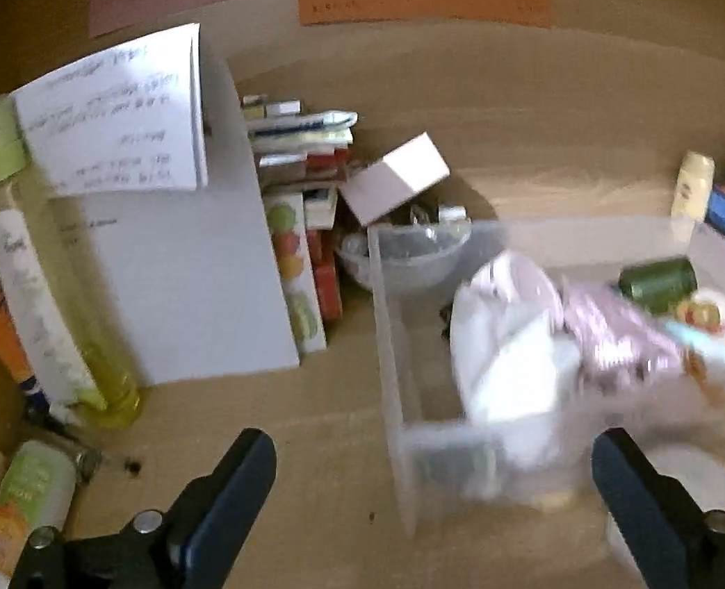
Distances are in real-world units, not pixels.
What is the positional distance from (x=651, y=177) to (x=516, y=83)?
192 mm

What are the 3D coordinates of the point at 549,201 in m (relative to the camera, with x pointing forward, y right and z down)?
(0.378, 0.178, -0.092)

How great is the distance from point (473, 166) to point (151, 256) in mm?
269

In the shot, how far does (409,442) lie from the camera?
0.13 m

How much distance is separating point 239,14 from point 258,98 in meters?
0.08

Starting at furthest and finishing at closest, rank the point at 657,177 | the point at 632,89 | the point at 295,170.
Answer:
the point at 657,177
the point at 632,89
the point at 295,170

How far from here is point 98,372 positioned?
231 mm

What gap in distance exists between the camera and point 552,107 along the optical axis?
33.0 centimetres

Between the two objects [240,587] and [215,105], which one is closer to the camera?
[240,587]

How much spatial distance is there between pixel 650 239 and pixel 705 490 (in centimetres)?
20.3

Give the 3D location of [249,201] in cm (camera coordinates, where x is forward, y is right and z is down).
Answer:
(22.1, -6.2, -5.0)

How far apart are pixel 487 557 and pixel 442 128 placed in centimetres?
31.4

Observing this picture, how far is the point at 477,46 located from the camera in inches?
11.80

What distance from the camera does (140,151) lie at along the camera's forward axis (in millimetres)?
164

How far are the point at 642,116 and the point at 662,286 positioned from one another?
21.1 cm

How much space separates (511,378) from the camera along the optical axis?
0.16 m

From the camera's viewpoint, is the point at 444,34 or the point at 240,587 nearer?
the point at 240,587

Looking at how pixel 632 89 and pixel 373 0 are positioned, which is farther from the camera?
pixel 632 89

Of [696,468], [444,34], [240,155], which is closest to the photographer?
[696,468]

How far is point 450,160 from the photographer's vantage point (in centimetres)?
35.2

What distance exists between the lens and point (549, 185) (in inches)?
14.57

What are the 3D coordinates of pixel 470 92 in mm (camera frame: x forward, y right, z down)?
(321, 85, -171)

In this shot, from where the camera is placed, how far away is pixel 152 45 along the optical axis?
138 mm
